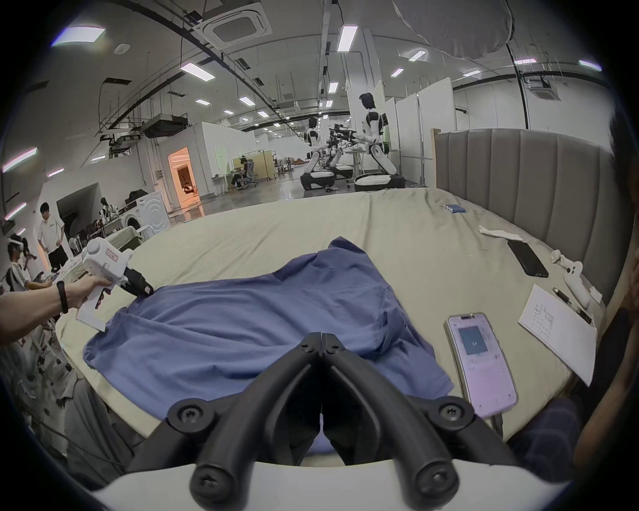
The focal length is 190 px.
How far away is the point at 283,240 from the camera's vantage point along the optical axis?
0.554 meters

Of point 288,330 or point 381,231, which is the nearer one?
point 288,330

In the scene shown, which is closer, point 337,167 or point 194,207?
point 337,167

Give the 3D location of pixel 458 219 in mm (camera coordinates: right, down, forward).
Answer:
(479, -128, 534)

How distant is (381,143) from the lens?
2187 mm

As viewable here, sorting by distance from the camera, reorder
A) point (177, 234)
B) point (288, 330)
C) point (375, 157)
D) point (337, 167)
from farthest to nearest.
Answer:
point (337, 167) → point (375, 157) → point (177, 234) → point (288, 330)

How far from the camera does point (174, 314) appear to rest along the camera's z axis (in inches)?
11.49

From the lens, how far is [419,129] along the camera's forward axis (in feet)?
8.183

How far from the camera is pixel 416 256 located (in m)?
0.383

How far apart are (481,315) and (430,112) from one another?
3296 millimetres

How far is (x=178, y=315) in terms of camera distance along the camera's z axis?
0.950 ft

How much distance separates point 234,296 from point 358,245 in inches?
12.12

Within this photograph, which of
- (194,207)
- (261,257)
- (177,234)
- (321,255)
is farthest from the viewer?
(194,207)

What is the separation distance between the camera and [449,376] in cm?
15.7

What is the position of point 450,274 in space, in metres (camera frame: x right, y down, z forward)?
(0.257, 0.037, 0.312)

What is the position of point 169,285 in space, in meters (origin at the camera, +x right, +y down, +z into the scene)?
(-0.406, 0.079, 0.404)

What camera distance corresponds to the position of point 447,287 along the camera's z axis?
0.287 metres

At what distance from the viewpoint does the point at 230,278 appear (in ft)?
1.309

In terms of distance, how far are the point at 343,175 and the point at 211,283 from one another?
4892mm

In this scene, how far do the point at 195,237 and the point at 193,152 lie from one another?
751.5cm

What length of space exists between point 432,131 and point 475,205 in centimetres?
56.8

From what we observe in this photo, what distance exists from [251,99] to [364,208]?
8454 mm
